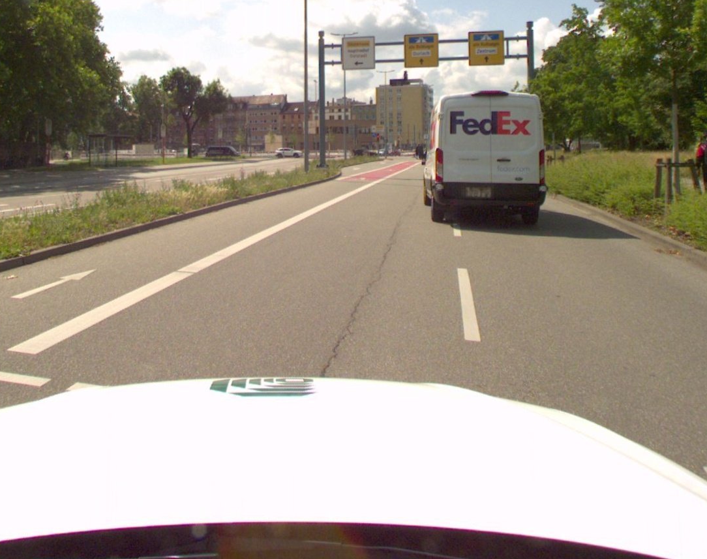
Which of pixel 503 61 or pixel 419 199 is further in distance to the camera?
pixel 503 61

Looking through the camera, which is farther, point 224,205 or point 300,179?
point 300,179

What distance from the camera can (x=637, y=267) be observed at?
8.48m

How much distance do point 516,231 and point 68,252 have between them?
24.6 ft

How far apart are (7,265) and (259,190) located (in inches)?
436

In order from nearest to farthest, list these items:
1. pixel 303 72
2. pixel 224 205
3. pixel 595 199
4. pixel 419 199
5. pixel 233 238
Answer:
1. pixel 233 238
2. pixel 224 205
3. pixel 595 199
4. pixel 419 199
5. pixel 303 72

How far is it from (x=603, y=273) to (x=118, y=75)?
2245 inches

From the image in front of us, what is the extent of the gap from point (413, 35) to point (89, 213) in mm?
25958

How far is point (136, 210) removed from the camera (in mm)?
11428

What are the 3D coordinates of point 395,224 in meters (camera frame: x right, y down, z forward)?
(0.72, -1.04, 12.24)

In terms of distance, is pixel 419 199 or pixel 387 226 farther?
pixel 419 199

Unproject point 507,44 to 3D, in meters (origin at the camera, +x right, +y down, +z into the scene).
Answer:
(7.78, -11.82, 32.25)

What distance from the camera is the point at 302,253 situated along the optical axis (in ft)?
28.6

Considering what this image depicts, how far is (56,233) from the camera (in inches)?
328

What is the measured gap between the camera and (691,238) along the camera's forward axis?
8.80 metres

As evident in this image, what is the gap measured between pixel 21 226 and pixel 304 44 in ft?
86.4

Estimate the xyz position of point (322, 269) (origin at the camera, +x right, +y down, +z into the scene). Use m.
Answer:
(-0.41, -0.13, 7.71)

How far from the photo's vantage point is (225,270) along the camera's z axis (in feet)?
24.3

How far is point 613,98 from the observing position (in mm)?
55394

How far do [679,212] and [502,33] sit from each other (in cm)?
2503

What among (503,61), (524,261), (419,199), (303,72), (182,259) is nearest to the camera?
(182,259)

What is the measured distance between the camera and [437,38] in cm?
3243

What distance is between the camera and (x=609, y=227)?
12570 millimetres
